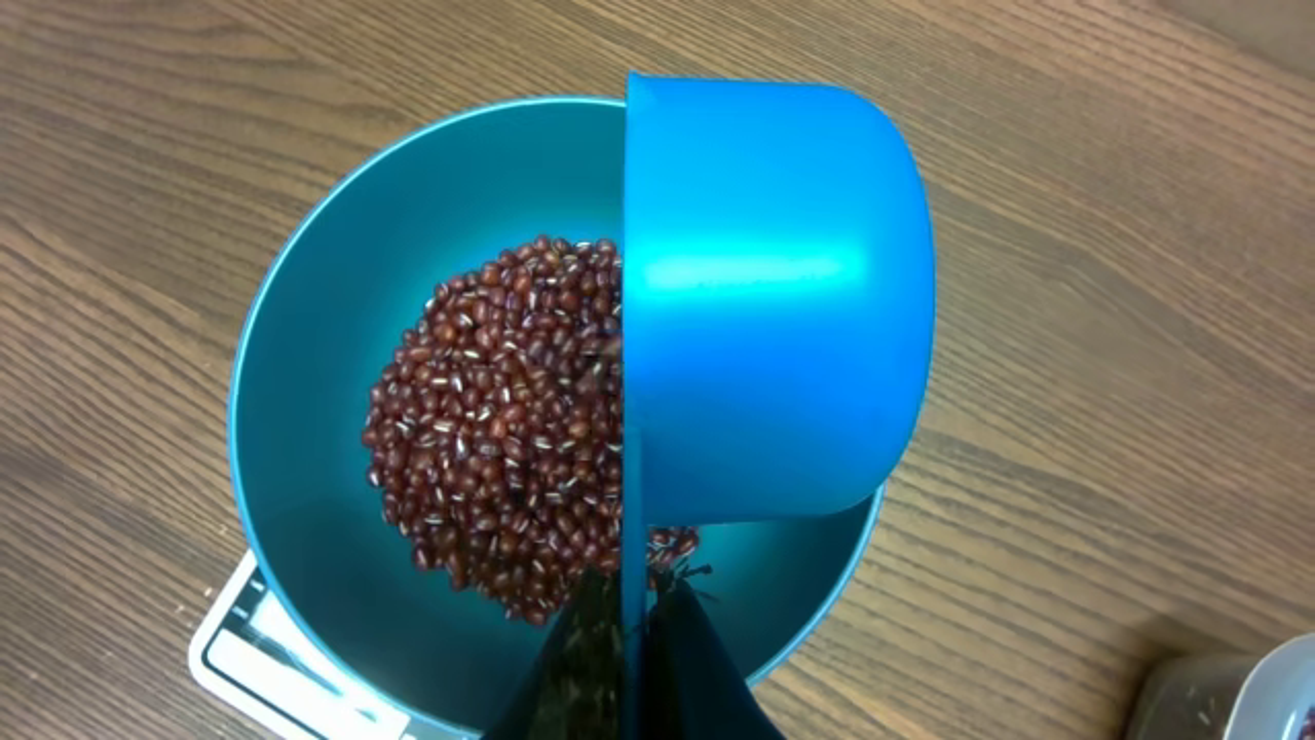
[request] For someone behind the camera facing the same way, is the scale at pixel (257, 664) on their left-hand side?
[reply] Yes
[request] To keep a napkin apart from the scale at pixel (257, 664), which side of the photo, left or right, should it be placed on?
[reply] Right
